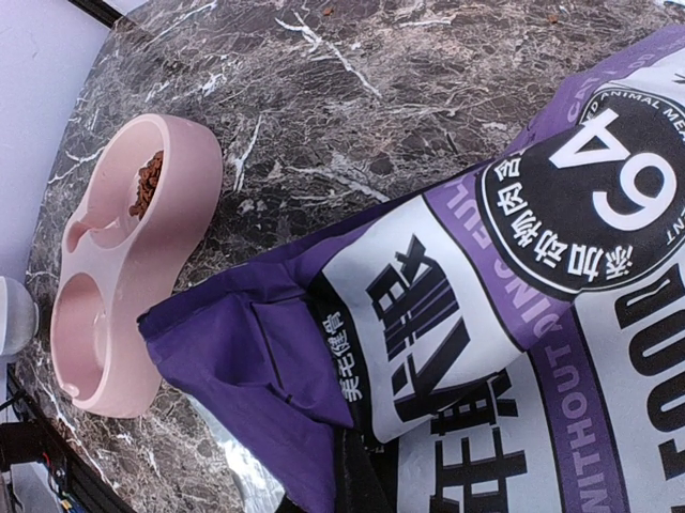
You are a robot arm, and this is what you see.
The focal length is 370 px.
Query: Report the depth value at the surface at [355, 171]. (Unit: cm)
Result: It's roughly 24.6 cm from the lens.
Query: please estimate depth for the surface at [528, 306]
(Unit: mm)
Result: It's 73 mm away.
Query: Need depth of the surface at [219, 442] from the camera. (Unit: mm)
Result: About 252 mm from the camera.
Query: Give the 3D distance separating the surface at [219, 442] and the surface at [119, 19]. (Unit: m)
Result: ~0.740 m
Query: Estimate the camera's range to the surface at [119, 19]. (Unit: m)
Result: The depth is 0.524 m.
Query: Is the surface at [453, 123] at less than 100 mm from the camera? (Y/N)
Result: N
